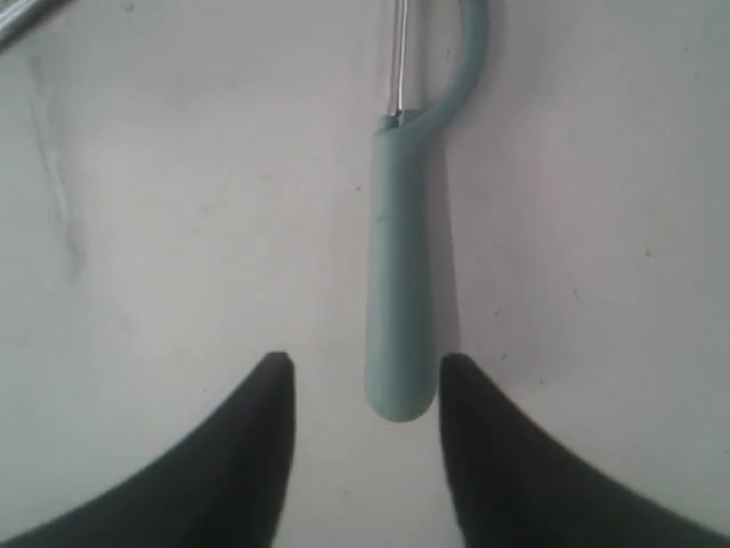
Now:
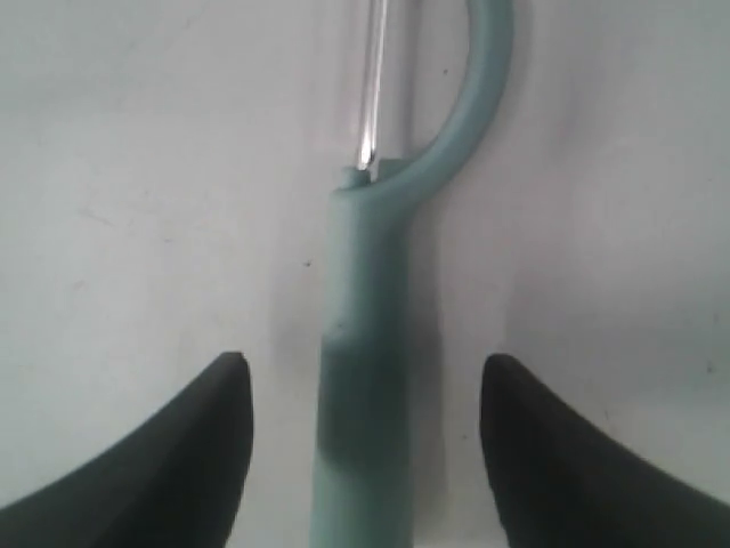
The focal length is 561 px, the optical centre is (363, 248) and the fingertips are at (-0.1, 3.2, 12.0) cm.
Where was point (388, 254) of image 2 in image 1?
[411, 172]
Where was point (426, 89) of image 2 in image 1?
[434, 63]
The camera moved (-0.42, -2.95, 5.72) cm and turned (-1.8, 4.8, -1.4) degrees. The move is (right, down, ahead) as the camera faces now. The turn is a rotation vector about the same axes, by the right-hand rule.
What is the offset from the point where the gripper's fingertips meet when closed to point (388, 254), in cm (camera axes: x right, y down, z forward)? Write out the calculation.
Match in image 1: (411, 172)
Lens distortion: small
With the camera's turn undone = (411, 172) rotated by (1.8, -4.8, 1.4) degrees = (366, 155)
Shift in y = 155 − 254 = -99 px
Pixels from centre = 155 − 248 = -93 px
Depth = (focal length × move down − pixels from centre × move ahead) / shift = (561 × (-2.95) − (-93) × 5.72) / (-99) = (-1654.95 − (-531.96)) / (-99) = -1122.99 / (-99) = 11.3 cm
Right of the camera = (x − centre x) × depth / focal length = (388 − 363) × 11.3 / 561 = 0.5 cm
Down from the camera = (y − centre y) × depth / focal length = (254 − 248) × 11.3 / 561 = 0.1 cm
Offset = (right, down, depth) − fingertips = (0.5, 0.1, 11.3) − (-0.1, 3.2, 12.0) = (0.6, -3.1, -0.7) cm
Would closing now pinch that exact spot? no
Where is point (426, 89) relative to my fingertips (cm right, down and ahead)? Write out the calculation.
Match in image 1: (434, 63)
Lens distortion: small
With the camera's turn undone = (434, 63) rotated by (1.8, -4.8, 1.4) degrees = (392, 46)
Shift in y = 46 − 89 = -43 px
Pixels from centre = 46 − 248 = -202 px
Depth = (focal length × move down − pixels from centre × move ahead) / shift = (561 × (-2.95) − (-202) × 5.72) / (-43) = (-1654.95 − (-1155.44)) / (-43) = -499.51 / (-43) = 11.6 cm
Right of the camera = (x − centre x) × depth / focal length = (426 − 363) × 11.6 / 561 = 1.3 cm
Down from the camera = (y − centre y) × depth / focal length = (89 − 248) × 11.6 / 561 = -3.3 cm
Offset = (right, down, depth) − fingertips = (1.3, -3.3, 11.6) − (-0.1, 3.2, 12.0) = (1.4, -6.5, -0.4) cm
Would closing now pinch that exact spot? no
